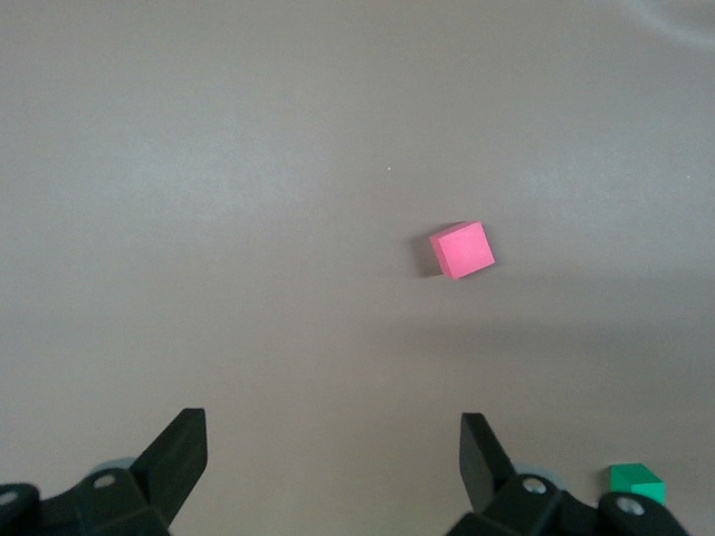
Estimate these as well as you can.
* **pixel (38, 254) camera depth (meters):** 0.609
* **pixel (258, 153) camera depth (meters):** 0.602
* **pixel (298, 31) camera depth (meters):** 0.584
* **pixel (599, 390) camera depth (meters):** 0.659
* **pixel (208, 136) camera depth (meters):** 0.597
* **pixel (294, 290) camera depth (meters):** 0.627
